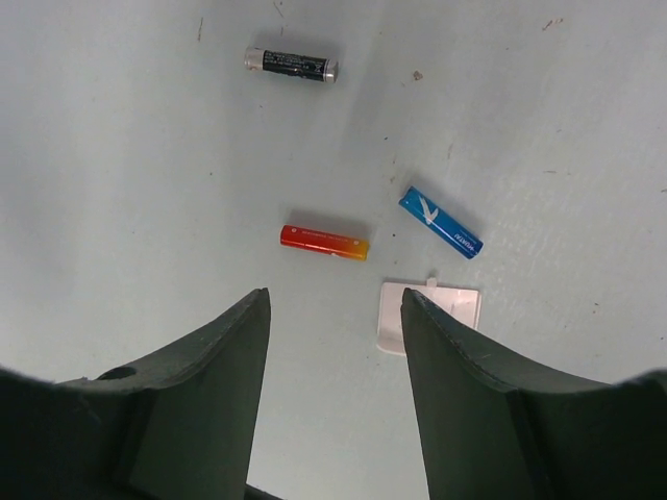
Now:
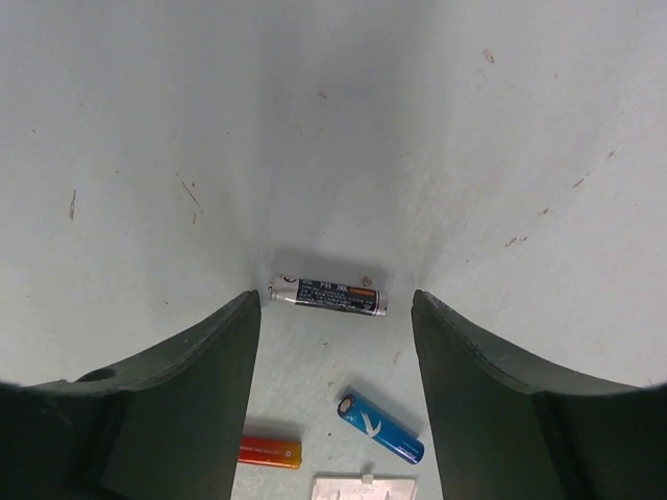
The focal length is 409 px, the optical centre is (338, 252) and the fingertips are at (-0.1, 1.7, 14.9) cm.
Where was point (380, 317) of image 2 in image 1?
[432, 108]
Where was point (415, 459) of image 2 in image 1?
[472, 252]
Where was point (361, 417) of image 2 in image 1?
[418, 200]
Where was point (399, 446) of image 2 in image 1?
[456, 234]
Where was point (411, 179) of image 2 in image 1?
out of view
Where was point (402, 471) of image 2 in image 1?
[466, 282]
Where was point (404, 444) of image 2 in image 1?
[462, 232]
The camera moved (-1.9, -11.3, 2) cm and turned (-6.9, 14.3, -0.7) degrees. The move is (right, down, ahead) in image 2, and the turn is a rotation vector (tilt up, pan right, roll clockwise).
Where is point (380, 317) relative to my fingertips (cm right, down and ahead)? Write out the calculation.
In image 1: (432, 108)
Lens distortion: small
Corrected for the turn = (432, 108) rotated by (6.9, -14.3, 0.7) degrees = (332, 55)
Parallax in y = 55 − 317 = -262 px
Pixels from centre = 55 − 252 = -197 px
Depth = (focal length × move down − pixels from centre × move ahead) ÷ parallax = (409 × (-11.3) − (-197) × 2) ÷ (-262) = (-4621.7 − (-394)) ÷ (-262) = -4227.7 ÷ (-262) = 16.1 cm
Right of the camera = (x − centre x) × depth ÷ focal length = (380 − 338) × 16.1 ÷ 409 = 1.7 cm
Down from the camera = (y − centre y) × depth ÷ focal length = (317 − 252) × 16.1 ÷ 409 = 2.6 cm
Offset = (right, down, depth) − fingertips = (1.7, 2.6, 16.1) − (-0.1, 1.7, 14.9) = (1.8, 0.9, 1.2) cm
Between the fingers? maybe
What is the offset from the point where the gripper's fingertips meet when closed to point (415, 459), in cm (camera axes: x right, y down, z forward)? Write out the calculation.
In image 1: (472, 252)
Lens distortion: small
Corrected for the turn = (472, 252) rotated by (6.9, -14.3, 0.7) degrees = (366, 204)
Parallax in y = 204 − 459 = -255 px
Pixels from centre = 204 − 252 = -48 px
Depth = (focal length × move down − pixels from centre × move ahead) ÷ parallax = (409 × (-11.3) − (-48) × 2) ÷ (-255) = (-4621.7 − (-96)) ÷ (-255) = -4525.7 ÷ (-255) = 17.7 cm
Right of the camera ≈ 3.4 cm
Down from the camera ≈ 9.1 cm
Offset = (right, down, depth) − fingertips = (3.4, 9.1, 17.7) − (-0.1, 1.7, 14.9) = (3.5, 7.4, 2.8) cm
Between the fingers? no
